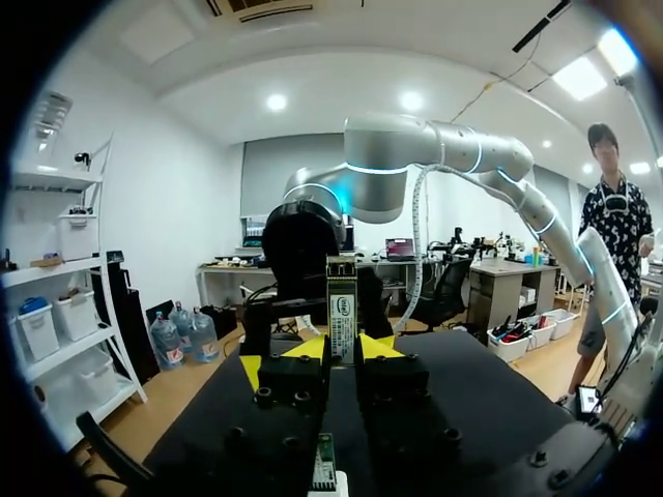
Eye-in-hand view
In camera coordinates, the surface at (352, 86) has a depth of 168 cm.
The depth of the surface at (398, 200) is 32 cm.
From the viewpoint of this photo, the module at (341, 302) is 11 cm away.
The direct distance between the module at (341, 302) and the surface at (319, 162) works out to 314 cm.
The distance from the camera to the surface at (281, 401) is 6 cm.
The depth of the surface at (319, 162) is 293 cm.
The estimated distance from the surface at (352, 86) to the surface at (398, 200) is 207 cm.
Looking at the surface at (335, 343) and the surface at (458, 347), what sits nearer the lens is the surface at (335, 343).
